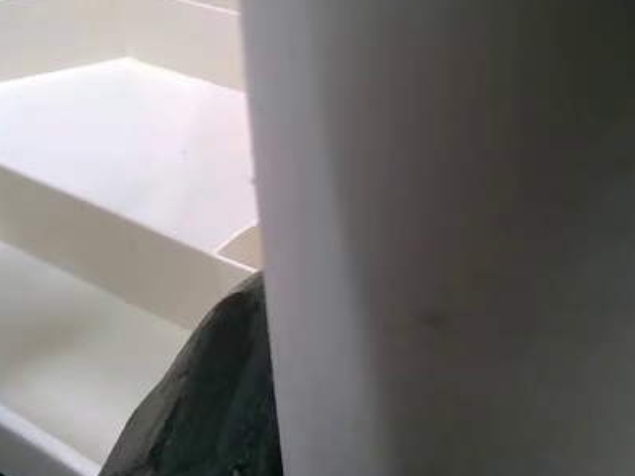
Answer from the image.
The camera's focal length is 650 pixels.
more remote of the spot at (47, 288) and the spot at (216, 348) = spot at (47, 288)
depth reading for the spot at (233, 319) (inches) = 2.9
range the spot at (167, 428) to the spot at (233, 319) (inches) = 0.6
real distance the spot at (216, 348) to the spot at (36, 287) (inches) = 5.2
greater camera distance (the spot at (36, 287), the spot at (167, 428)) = spot at (36, 287)
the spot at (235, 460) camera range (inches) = 2.3
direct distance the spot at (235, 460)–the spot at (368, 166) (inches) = 1.1
